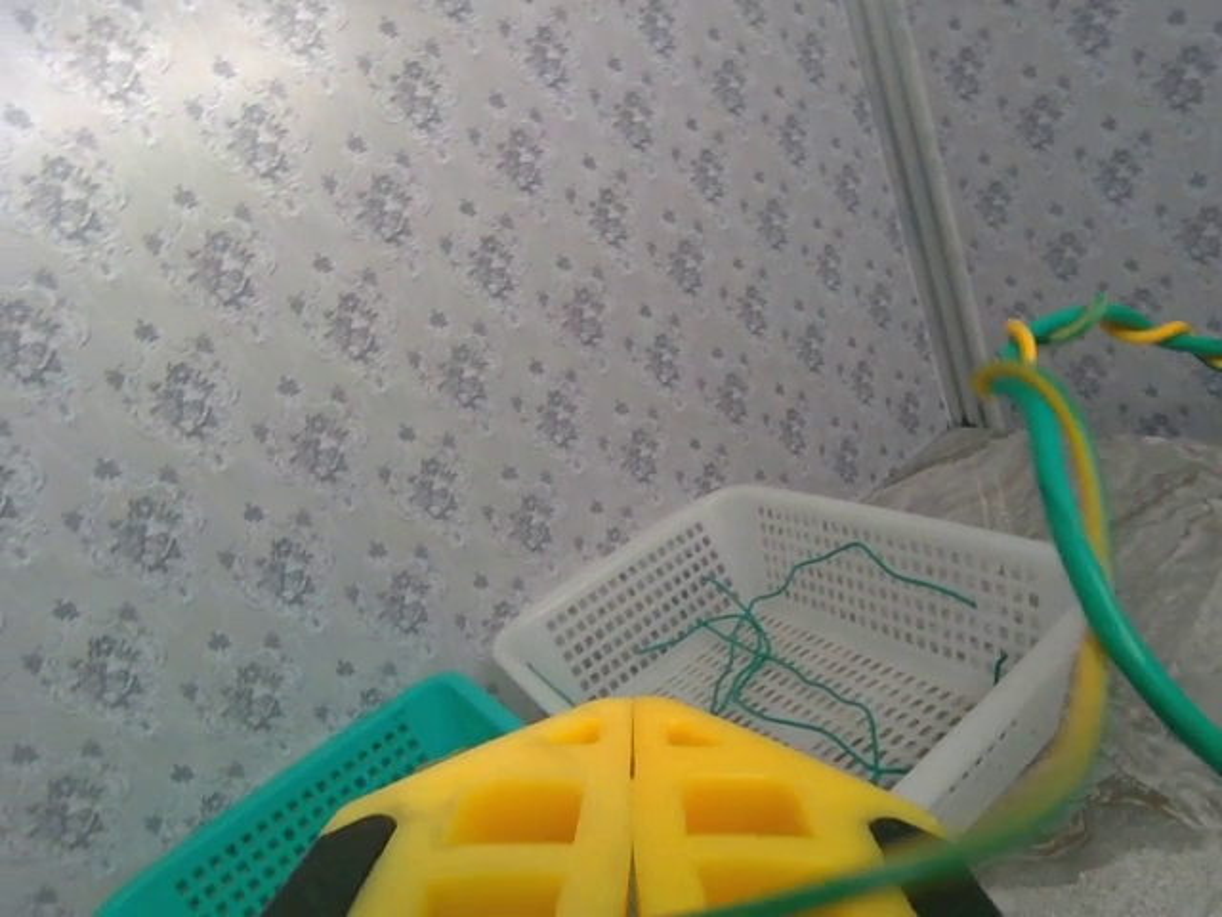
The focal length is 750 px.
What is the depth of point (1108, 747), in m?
0.415
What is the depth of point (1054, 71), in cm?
66.2
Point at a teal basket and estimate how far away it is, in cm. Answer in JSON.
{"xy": [226, 870], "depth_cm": 47.8}
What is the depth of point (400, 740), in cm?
53.6
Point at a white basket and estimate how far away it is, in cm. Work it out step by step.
Location: (902, 648)
Opposite edges: (586, 568), (1064, 704)
Apparent span = √((1064 - 586)² + (704 - 568)²) = 497 px
Physical span ≈ 34.6 cm
Depth = focal length × physical span / apparent span = 750 × 34.6 / 497 = 52.2 cm
